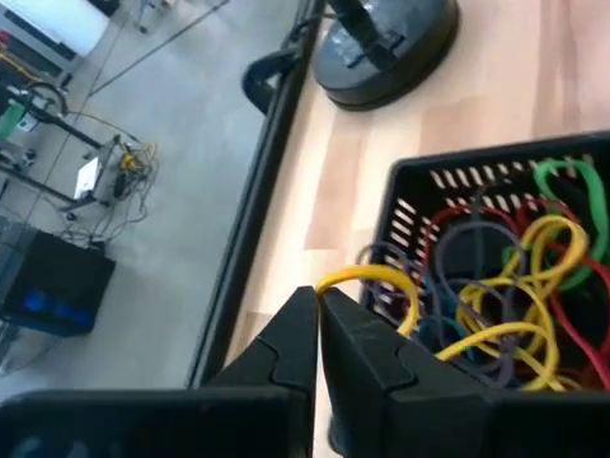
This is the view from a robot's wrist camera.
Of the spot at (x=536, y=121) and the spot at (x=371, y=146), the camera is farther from the spot at (x=371, y=146).
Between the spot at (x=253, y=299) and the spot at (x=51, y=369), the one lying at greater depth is the spot at (x=51, y=369).
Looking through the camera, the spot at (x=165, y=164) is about 255.6 cm away.
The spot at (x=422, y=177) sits 23.3 cm from the camera.
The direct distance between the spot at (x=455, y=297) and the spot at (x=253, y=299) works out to 18.5 cm.
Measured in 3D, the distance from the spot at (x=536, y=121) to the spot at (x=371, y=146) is 11.6 cm.
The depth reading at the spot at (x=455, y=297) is 19.5 cm.
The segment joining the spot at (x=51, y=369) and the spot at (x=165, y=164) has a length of 141.3 cm.
